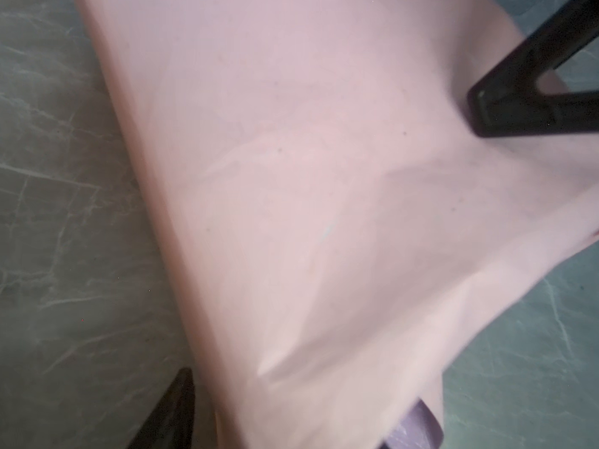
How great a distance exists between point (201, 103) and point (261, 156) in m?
0.020

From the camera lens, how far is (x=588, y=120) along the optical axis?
85 millimetres

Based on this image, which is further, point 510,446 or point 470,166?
point 510,446

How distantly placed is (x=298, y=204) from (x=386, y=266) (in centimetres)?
2.3

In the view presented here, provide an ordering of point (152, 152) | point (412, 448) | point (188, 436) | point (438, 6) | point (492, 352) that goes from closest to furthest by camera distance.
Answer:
point (152, 152) → point (188, 436) → point (438, 6) → point (412, 448) → point (492, 352)

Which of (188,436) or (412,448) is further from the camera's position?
(412,448)

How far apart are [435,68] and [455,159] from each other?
3.1 centimetres

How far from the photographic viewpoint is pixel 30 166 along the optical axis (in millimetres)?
120

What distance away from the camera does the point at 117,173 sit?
0.433 ft

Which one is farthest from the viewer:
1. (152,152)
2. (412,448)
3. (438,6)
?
(412,448)

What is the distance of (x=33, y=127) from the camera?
126 millimetres

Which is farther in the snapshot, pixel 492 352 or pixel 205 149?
pixel 492 352

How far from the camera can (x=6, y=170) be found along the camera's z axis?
0.379 feet

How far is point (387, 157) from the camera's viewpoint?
0.080 m

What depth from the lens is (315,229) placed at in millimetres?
66

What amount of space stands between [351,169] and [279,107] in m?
0.024

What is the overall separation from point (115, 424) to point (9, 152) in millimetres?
127

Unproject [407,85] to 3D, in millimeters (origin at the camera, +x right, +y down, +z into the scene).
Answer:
(32, -40, 92)

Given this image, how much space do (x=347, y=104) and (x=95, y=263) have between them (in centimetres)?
12.0

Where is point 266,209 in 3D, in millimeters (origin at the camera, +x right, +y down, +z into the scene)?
(-8, -3, 63)

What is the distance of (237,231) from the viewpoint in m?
0.060

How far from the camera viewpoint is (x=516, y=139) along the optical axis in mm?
101

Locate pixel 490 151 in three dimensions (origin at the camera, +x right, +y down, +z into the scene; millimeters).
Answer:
(57, -21, 96)
